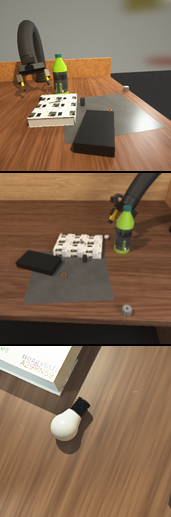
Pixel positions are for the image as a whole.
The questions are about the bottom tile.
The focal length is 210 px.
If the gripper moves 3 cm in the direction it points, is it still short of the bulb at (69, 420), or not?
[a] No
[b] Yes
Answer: b
